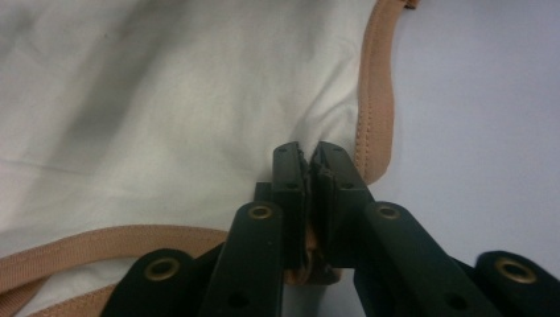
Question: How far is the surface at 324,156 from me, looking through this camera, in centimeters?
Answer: Around 9 cm

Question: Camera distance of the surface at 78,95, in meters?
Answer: Around 0.12 m

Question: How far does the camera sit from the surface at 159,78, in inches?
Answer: Around 5 in

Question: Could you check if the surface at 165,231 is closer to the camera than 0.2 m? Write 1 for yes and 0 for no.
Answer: 1

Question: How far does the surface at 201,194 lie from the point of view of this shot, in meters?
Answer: Around 0.10 m

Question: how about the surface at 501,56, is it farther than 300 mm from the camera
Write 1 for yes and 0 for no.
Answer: 0

